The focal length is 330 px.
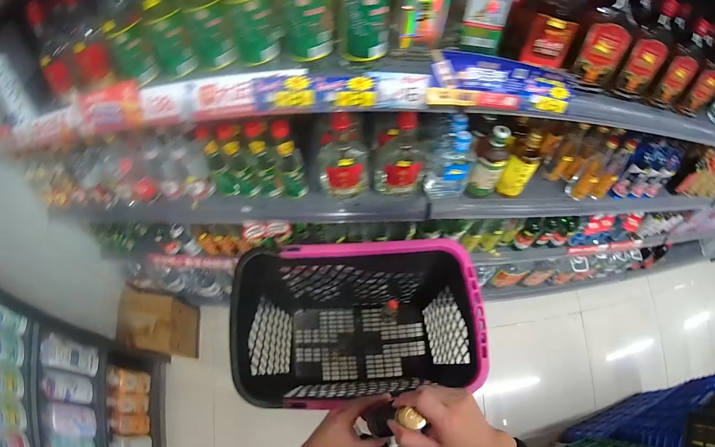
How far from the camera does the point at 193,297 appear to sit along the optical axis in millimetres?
1215

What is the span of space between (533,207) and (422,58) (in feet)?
1.661

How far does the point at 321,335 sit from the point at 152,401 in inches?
33.79

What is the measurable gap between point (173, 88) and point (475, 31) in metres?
0.454

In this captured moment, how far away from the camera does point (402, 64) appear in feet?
1.510

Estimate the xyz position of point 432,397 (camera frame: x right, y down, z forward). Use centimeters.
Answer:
(7.1, 18.1, 30.4)

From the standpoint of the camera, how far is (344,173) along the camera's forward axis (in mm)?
648

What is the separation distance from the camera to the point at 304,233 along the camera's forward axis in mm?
997

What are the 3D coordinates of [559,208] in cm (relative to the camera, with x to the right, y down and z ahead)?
(52.9, -3.2, 76.0)

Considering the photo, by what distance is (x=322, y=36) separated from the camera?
0.398m

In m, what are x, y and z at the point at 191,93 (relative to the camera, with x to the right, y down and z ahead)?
(-0.250, -0.183, 0.419)

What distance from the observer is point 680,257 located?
1.176 meters

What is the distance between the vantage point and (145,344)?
1.037 metres

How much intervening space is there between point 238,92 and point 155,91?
14.5 cm

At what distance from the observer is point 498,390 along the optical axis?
1310mm

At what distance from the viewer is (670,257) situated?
47.71 inches

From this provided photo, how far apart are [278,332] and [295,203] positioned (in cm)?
43.5

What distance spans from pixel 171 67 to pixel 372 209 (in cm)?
52.6
